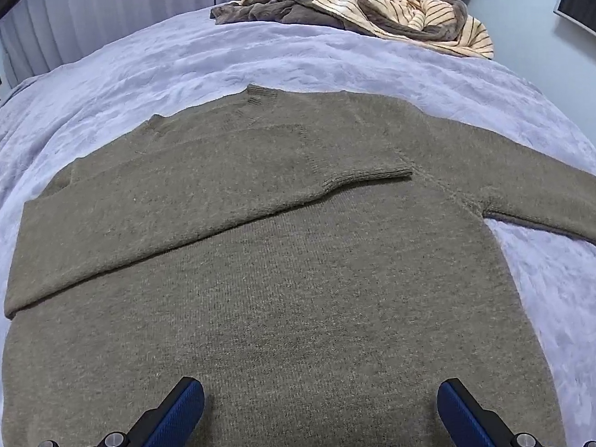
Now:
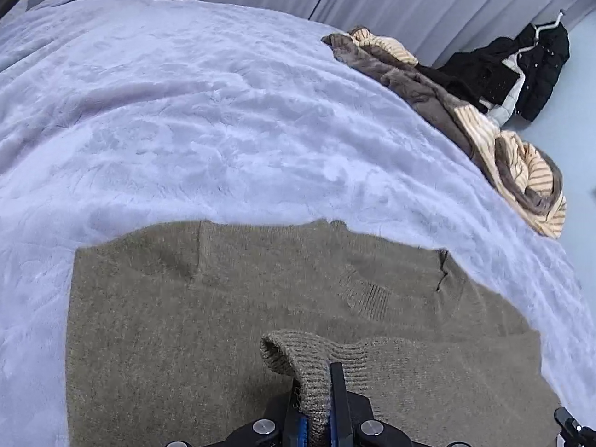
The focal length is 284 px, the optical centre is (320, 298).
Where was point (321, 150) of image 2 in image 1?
[166, 87]
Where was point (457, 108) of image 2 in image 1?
[314, 0]
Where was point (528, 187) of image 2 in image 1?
[427, 25]
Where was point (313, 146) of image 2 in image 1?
[160, 88]
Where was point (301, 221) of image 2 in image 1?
[132, 129]
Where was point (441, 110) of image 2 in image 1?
[302, 9]
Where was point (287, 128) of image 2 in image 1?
[143, 89]
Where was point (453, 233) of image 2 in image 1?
[274, 73]
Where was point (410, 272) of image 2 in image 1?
[210, 112]
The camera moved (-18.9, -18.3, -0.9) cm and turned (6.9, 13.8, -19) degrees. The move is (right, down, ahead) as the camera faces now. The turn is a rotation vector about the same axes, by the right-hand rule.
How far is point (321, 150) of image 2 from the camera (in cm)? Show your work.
In image 1: (166, 87)
Lens distortion: too large to triangulate
Estimated depth ≈ 28.4 cm
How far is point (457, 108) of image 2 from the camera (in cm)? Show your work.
In image 1: (314, 0)
Lens distortion: too large to triangulate
Estimated depth ≈ 44.6 cm
